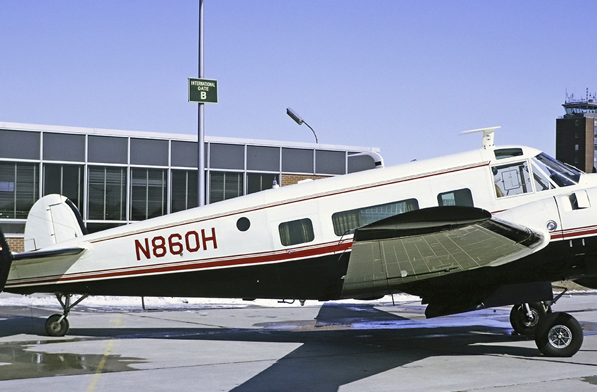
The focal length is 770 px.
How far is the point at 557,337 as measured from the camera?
12.3 m

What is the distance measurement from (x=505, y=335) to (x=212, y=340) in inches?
228

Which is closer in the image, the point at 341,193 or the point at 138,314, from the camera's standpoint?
the point at 341,193

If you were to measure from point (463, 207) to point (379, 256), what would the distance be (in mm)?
1621

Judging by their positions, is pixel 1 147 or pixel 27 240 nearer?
pixel 27 240

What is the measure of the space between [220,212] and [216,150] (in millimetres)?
20411

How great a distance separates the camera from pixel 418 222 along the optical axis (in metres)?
9.91

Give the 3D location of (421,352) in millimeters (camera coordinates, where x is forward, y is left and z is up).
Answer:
(12925, -2068, -2644)

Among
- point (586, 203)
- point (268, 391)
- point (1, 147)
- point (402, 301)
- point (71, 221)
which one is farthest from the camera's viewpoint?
point (1, 147)

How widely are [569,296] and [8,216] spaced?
69.5 ft

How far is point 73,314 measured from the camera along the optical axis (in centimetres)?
1896

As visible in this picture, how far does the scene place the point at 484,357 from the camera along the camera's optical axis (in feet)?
40.9

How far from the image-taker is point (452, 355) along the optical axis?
41.4 ft

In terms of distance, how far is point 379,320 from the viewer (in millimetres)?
17907

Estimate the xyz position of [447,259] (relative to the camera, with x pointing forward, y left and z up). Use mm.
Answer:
(11656, -2255, -957)

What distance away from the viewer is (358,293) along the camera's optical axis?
12.5 m

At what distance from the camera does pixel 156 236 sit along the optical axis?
45.2 feet

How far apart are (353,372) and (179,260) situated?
422 cm

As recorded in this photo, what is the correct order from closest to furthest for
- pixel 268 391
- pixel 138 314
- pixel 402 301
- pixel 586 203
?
pixel 268 391
pixel 586 203
pixel 138 314
pixel 402 301

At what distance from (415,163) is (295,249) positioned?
2.54m

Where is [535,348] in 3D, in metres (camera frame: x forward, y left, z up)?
(13.39, -4.15, -2.66)

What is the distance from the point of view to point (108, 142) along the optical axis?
3220 cm

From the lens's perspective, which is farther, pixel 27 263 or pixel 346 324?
pixel 346 324
